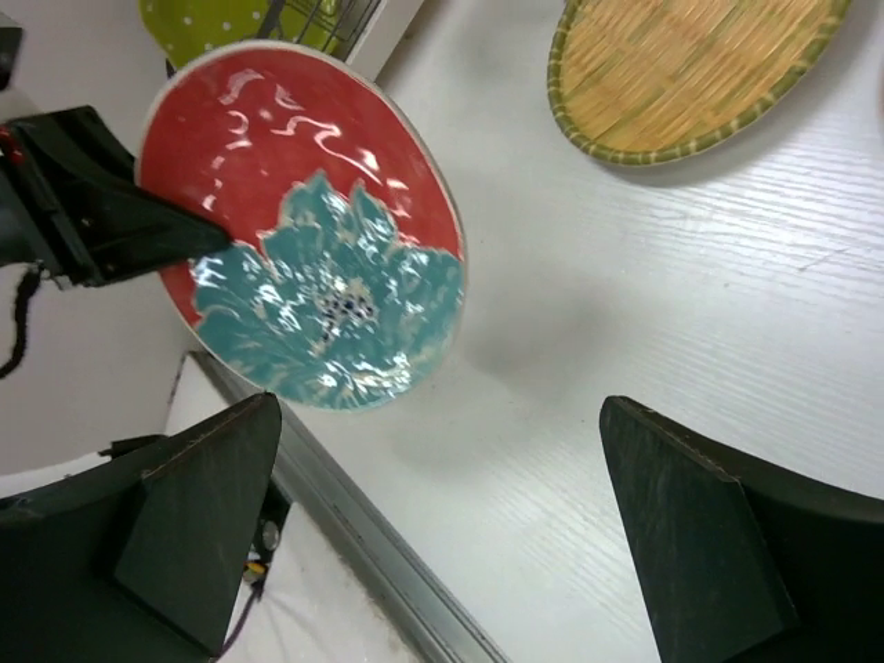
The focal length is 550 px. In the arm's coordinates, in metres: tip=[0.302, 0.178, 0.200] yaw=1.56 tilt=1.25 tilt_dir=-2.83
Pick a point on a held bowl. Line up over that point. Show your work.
Held bowl: at (310, 227)
Spot straight below the gripper: (703, 438)
Gap right in the picture ≈ -0.148 m
Gap up in the picture ≈ 0.119 m
Picture right, in the arm's axes = (cos(yaw), sin(yaw)) = (cos(1.56), sin(1.56)) = (0.011, 1.000)
Picture up, in the arm's axes = (-sin(yaw), cos(yaw)) = (-1.000, 0.011)
Move = gap right × picture right + gap up × picture up = -0.148 × (0.011, 1.000) + 0.119 × (-1.000, 0.011) = (-0.121, -0.147) m
Target = tip + move = (0.302, 0.178) + (-0.121, -0.147) = (0.181, 0.031) m
Distance to move = √((-0.121)² + (-0.147)²) = 0.190 m
Lined up before the move (within 0.02 m)? 0.190 ≥ 0.02, so no
